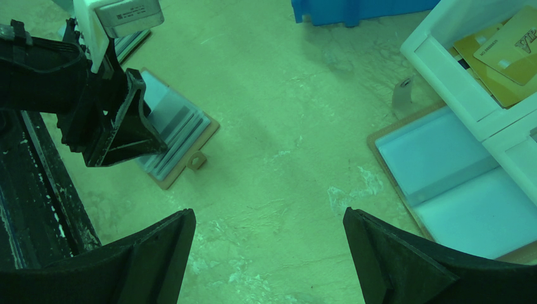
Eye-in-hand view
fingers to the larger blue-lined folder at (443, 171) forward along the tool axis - 3.2 in
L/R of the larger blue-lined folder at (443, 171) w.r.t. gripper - right
